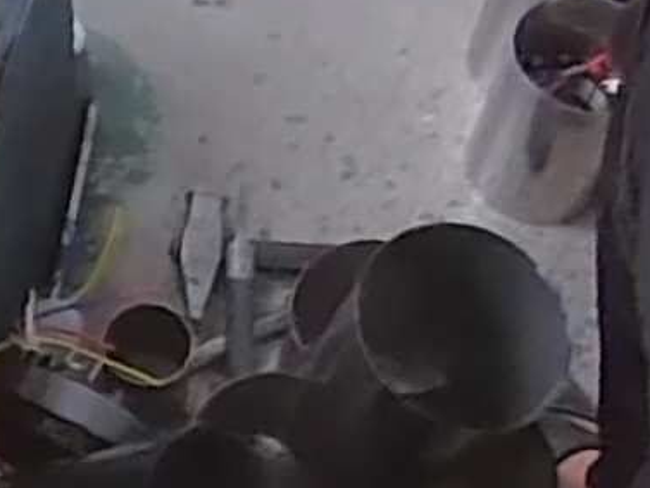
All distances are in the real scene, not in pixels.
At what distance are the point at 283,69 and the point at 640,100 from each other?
524 mm

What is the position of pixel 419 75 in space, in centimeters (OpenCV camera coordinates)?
(8.7, -15.7, 115.7)

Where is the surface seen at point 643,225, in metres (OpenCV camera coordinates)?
(0.169, -0.009, 0.675)

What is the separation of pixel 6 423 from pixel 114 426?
8.7cm

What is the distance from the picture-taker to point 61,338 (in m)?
0.82

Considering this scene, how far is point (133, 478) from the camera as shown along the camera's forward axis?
0.66 meters

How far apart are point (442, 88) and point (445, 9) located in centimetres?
8.2

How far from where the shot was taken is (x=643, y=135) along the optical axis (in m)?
0.67

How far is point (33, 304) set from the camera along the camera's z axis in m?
0.84

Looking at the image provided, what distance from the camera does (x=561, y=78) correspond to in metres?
1.06

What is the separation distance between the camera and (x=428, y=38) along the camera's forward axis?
117.4 cm

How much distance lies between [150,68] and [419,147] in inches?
10.16

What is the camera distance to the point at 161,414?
947 millimetres

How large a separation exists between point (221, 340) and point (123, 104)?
25.5 cm

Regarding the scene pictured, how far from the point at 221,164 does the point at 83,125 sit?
0.13 metres

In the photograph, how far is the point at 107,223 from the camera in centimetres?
101.8

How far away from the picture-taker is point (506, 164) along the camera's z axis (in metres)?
1.12

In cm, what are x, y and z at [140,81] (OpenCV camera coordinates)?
(-17.0, -14.9, 110.1)
